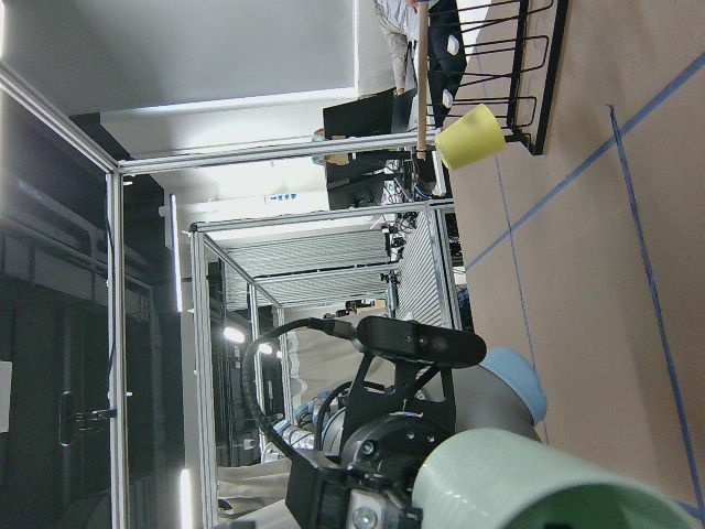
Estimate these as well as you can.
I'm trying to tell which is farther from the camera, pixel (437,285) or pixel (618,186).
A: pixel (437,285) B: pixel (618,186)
A

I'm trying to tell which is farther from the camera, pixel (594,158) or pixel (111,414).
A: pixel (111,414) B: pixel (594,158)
A

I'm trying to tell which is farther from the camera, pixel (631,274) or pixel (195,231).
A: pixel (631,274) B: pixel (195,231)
B

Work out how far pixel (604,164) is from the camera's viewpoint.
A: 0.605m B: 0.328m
A

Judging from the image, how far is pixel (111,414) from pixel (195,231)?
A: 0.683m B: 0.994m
B

